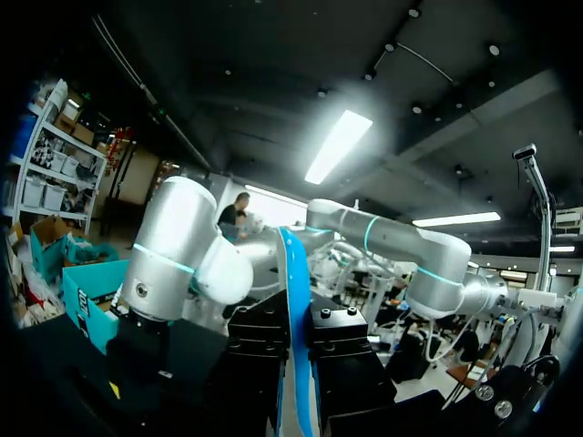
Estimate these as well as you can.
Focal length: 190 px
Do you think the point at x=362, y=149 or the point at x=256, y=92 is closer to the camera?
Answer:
The point at x=256, y=92
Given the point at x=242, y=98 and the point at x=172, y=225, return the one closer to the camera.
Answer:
The point at x=172, y=225
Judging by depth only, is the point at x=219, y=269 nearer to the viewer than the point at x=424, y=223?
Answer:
Yes
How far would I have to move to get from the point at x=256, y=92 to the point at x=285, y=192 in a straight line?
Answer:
About 2.72 meters
